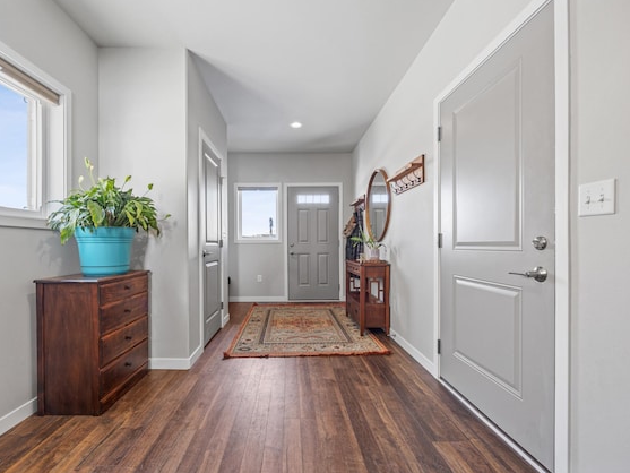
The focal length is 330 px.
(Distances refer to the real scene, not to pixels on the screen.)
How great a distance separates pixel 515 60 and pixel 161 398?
2.66m

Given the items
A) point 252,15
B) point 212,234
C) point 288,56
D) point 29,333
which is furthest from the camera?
point 212,234

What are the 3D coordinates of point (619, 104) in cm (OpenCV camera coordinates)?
(97, -42, 110)

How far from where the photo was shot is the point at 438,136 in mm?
2316

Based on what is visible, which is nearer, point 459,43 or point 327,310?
point 459,43

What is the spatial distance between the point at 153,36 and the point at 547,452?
3.34 metres

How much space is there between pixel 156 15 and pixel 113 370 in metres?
2.33

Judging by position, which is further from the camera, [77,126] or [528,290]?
[77,126]

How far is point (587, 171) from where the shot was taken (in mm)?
1213

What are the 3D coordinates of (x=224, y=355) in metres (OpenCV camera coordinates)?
(-0.78, 1.02, 2.73)

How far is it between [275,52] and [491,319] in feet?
8.09

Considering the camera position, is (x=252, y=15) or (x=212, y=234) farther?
(x=212, y=234)

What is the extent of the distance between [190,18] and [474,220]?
7.43 feet

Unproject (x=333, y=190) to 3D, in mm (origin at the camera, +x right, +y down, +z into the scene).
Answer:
(300, -793, 5650)

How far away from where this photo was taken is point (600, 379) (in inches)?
46.0

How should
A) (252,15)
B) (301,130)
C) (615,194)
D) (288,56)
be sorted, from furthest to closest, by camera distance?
(301,130) → (288,56) → (252,15) → (615,194)

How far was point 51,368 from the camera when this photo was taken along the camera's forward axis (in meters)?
1.75

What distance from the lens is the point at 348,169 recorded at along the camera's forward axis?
223 inches

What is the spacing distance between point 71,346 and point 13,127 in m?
1.32

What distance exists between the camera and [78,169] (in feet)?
7.35

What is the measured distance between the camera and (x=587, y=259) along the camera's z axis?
1.22 m

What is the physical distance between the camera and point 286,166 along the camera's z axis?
5.57m

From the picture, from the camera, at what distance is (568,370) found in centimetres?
128
